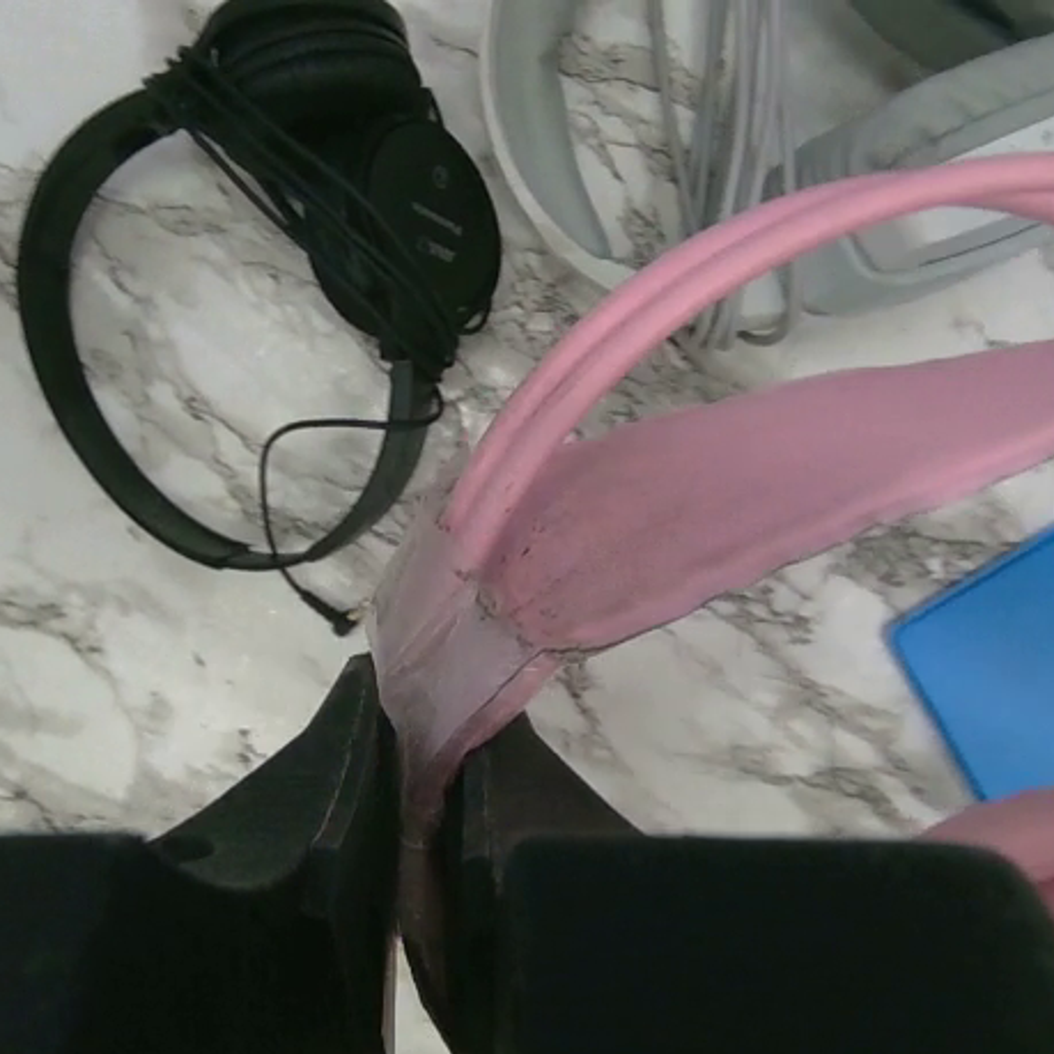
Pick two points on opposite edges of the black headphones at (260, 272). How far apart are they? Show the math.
True span ≈ 15.0 cm
Edges: (42, 177), (452, 356)
Span in the image = √((452 − 42)² + (356 − 177)²) = 447 px
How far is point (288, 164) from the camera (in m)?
0.268
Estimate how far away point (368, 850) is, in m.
0.074
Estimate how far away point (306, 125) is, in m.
0.267
